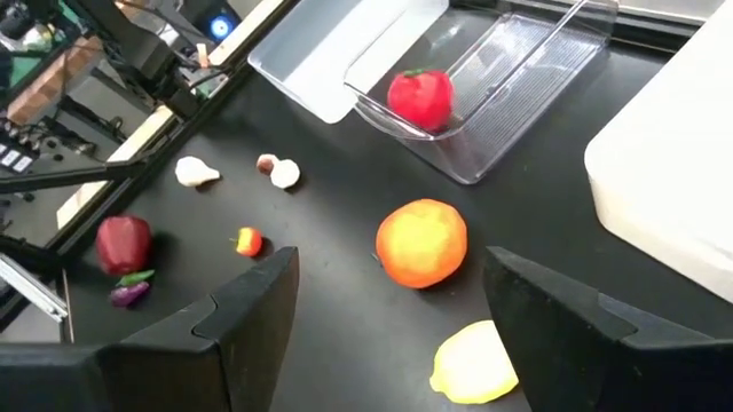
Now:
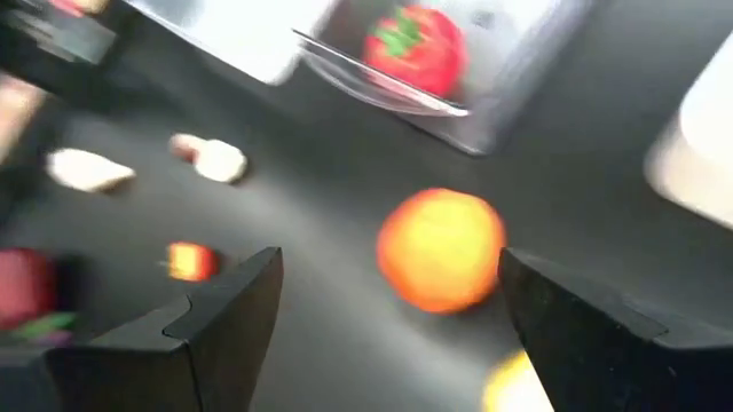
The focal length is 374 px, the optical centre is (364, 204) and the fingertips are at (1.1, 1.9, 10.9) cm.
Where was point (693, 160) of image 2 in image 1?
[599, 192]
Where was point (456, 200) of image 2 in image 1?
[433, 206]
